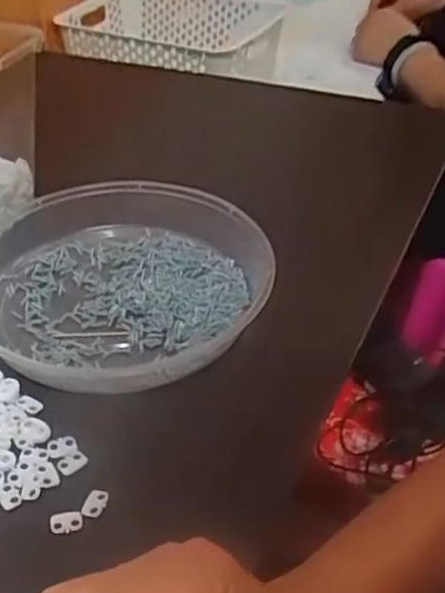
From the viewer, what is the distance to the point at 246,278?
1.696 ft

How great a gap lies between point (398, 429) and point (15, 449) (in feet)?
1.87

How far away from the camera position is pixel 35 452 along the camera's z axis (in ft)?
1.22

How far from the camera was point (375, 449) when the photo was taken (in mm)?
778

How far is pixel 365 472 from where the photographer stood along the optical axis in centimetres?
76.4

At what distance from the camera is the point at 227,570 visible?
21.6cm

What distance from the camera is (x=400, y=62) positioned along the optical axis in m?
1.13

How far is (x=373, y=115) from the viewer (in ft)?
2.76

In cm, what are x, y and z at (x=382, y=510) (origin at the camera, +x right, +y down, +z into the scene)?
(8.0, 11.1, 32.1)

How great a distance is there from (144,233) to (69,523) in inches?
11.74

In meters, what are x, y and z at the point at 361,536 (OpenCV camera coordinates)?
(0.068, 0.120, 0.307)

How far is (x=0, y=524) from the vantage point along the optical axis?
0.33 m

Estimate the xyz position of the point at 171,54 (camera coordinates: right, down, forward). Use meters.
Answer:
(-0.082, -0.322, 0.961)

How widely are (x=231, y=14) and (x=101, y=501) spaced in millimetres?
947

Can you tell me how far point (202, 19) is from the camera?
3.795 ft

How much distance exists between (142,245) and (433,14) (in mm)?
943
